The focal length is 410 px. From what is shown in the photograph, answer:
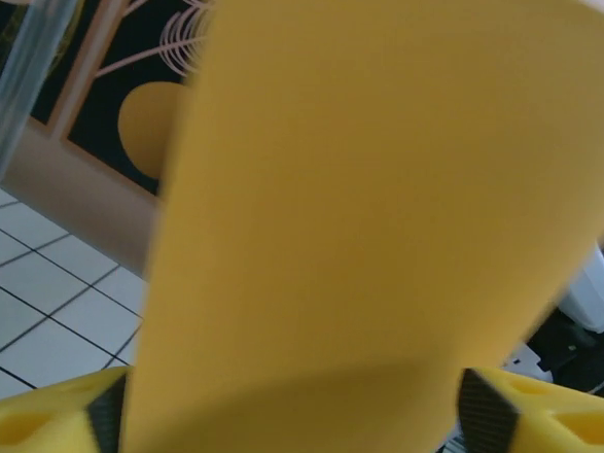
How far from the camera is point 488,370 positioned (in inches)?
3.35

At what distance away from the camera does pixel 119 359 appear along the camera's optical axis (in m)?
0.532

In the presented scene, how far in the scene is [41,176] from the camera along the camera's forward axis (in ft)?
2.517

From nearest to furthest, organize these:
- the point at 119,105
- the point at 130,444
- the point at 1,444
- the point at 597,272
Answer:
the point at 1,444, the point at 130,444, the point at 597,272, the point at 119,105

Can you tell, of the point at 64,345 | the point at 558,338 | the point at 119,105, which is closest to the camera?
the point at 558,338

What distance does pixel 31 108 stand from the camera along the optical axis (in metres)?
0.737

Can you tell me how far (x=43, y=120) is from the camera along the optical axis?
74.5 centimetres

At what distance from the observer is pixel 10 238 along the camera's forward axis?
1.972 feet

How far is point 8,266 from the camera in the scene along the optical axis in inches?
21.79

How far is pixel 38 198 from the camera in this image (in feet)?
2.478

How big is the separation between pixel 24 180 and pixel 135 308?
371mm

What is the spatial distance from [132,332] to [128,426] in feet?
1.859

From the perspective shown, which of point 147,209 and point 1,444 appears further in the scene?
point 147,209

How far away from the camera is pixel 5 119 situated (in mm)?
725

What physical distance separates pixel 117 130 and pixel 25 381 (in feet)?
1.542

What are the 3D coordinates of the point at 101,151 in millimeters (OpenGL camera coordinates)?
(-375, 139, -755)

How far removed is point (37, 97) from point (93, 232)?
0.862ft

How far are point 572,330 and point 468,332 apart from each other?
43.8 cm

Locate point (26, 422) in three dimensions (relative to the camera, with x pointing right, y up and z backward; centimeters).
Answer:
(-4.8, -3.4, -6.9)

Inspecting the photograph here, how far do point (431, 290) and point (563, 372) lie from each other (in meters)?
0.465

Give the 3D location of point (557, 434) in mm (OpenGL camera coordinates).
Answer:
(39, -32, -61)

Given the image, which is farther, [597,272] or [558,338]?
[558,338]

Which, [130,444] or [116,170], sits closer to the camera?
[130,444]
